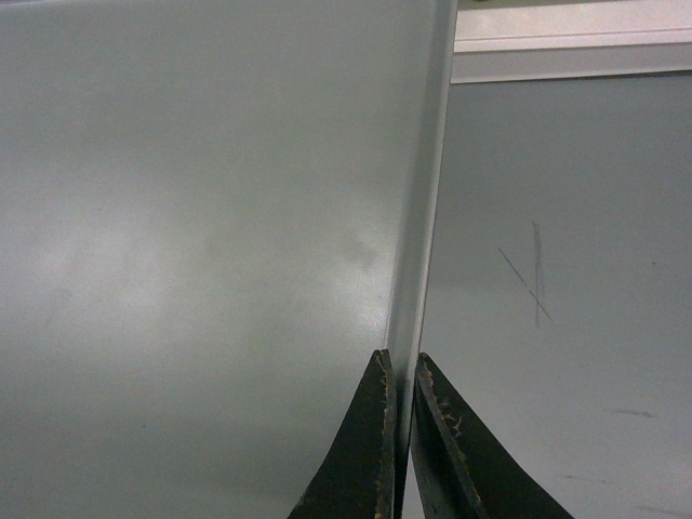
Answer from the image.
> Depth reading at the point at 415,463?
Roughly 0.087 meters from the viewpoint.
> Give me the depth of the point at 108,357.
Roughly 0.122 meters.
> Along the viewing direction, how far away is the point at 77,117?
0.159 meters.
> Depth reading at the point at 315,230?
I'd say 0.124 meters.
> What's the distance to the point at 183,498 from the camera position?
Depth: 0.108 meters.
> How far apart are the point at 183,498 and the point at 77,117 in real space, point to point?
It comes to 0.139 meters.
> Depth to the point at 233,242, please.
It's 0.127 meters away.
